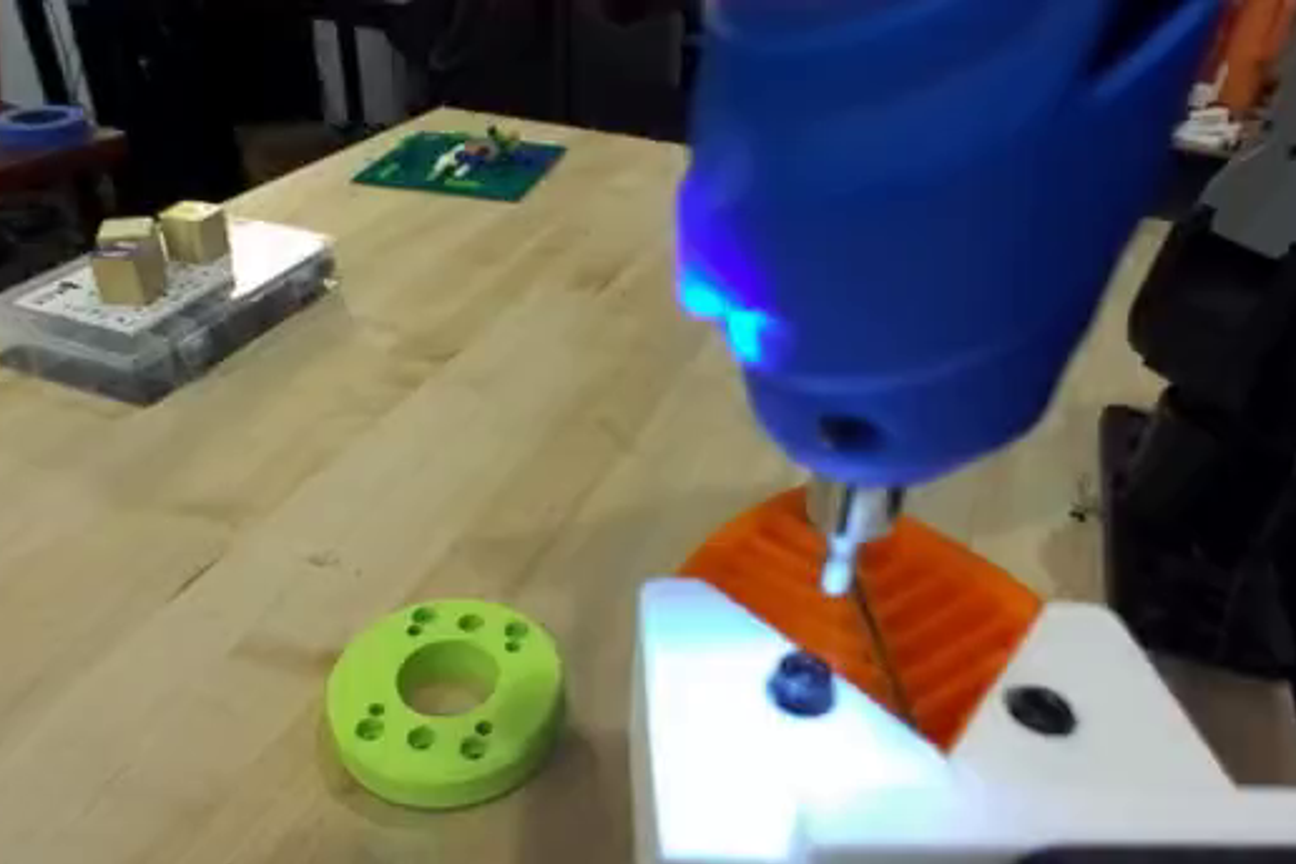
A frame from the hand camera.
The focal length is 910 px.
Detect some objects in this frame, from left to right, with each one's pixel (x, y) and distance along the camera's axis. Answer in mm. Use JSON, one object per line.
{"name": "wooden cube", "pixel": [124, 272], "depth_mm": 550}
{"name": "wooden cube", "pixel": [134, 229], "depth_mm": 572}
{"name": "wooden cube", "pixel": [194, 232], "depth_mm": 599}
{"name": "lime green ring", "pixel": [403, 757], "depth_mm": 317}

